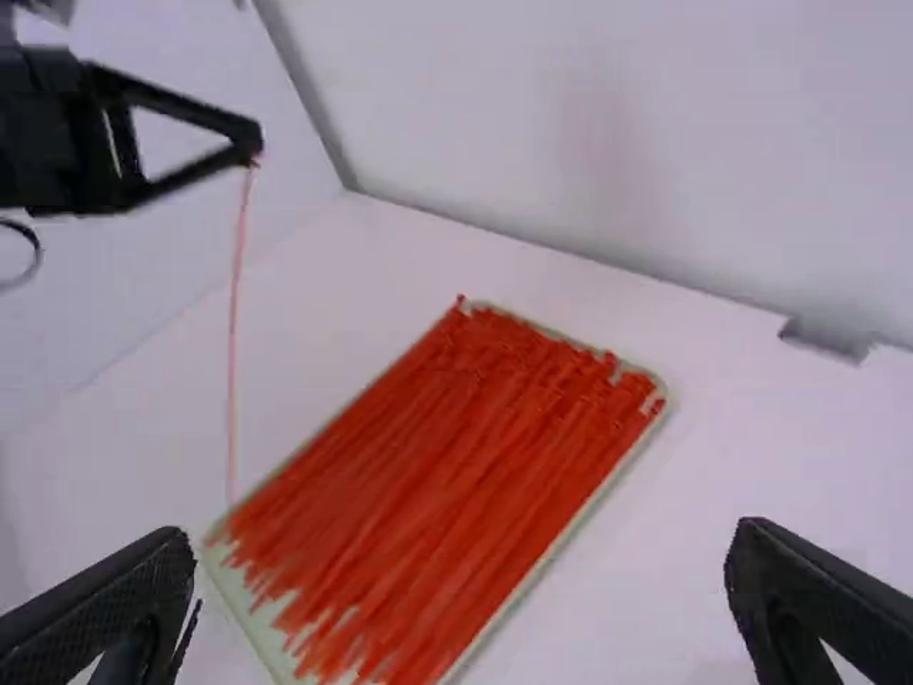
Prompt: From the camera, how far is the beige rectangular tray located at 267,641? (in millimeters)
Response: roughly 424 millimetres

